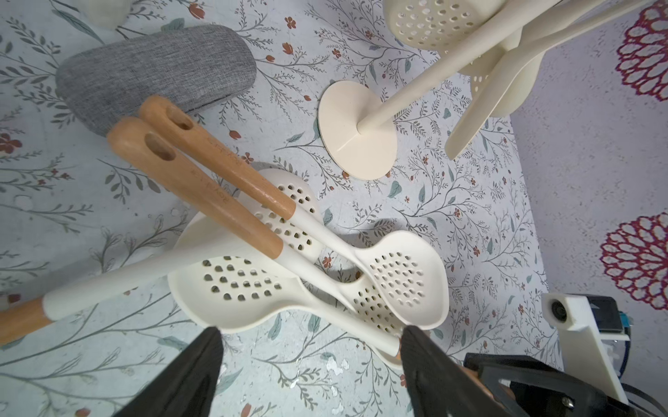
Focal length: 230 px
[request] Do we move right or left to line up with the handle @ (172, 123)?
[1] left
[2] right
[reply] 1
[request] distance from camera to the handle @ (172, 123)?
[1] 14.0 centimetres
[2] 7.6 centimetres
[reply] 1
[request] quick one: wrist camera frame, up or down for the fingers to point at the handle @ (172, 123)
[1] down
[2] up
[reply] 2
